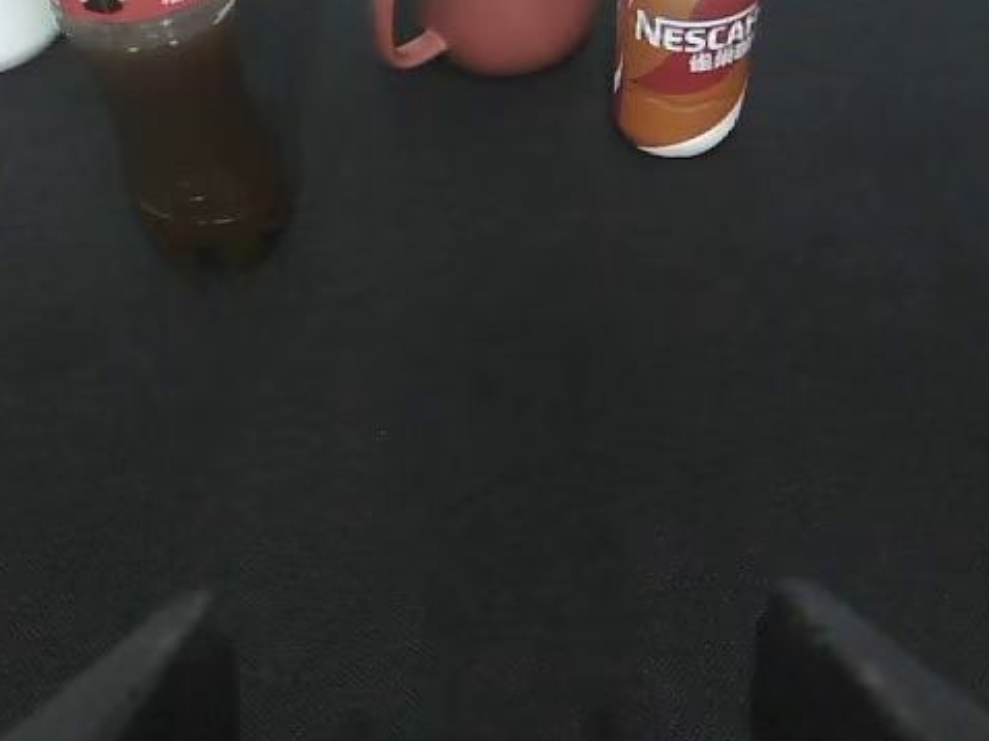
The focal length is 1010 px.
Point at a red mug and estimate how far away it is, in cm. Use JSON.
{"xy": [489, 30], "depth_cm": 39.7}
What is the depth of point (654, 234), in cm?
35.9
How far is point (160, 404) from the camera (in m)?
0.320
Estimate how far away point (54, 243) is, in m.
0.364
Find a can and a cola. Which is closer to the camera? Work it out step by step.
Can: at (687, 75), depth ~ 35.4 cm
Cola: at (185, 137), depth ~ 31.3 cm
Comparison: 31.3 < 35.4
Closer to the camera: cola
